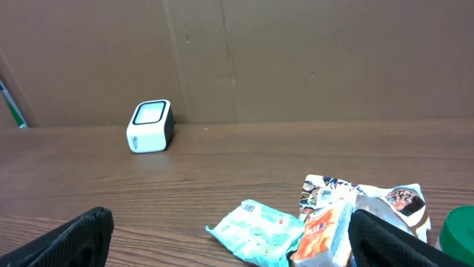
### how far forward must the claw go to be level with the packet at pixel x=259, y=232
Roughly 14.0 centimetres

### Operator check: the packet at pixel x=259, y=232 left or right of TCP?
Right

